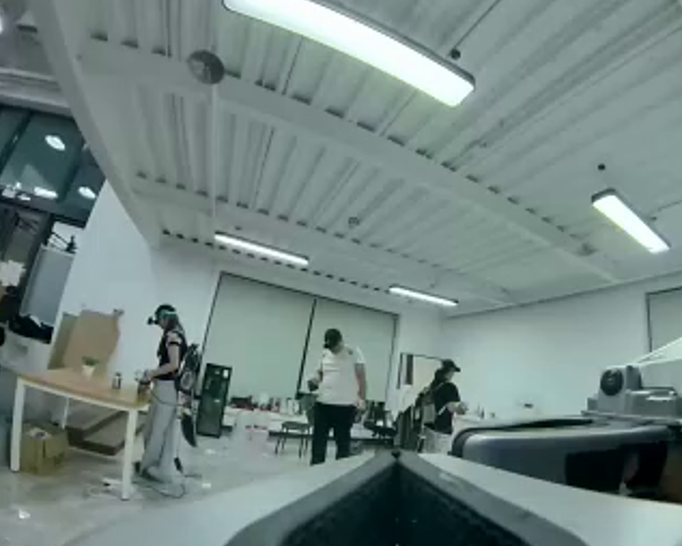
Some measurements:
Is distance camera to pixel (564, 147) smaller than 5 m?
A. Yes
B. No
A. Yes
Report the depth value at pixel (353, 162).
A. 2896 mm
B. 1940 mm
A. 2896 mm
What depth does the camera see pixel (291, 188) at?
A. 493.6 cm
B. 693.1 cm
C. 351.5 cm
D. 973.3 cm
C. 351.5 cm
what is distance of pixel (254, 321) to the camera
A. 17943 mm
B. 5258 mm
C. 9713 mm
B. 5258 mm
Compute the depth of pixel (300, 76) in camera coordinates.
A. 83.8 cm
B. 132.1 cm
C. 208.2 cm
C. 208.2 cm
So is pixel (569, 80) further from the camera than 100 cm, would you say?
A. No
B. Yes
B. Yes
